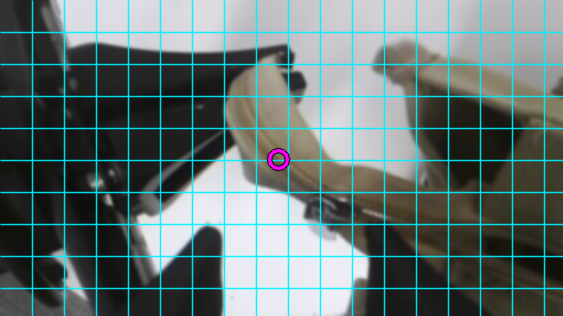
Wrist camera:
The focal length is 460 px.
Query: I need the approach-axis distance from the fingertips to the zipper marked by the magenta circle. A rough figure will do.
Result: approximately 1 cm
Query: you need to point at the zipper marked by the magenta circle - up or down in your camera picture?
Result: up
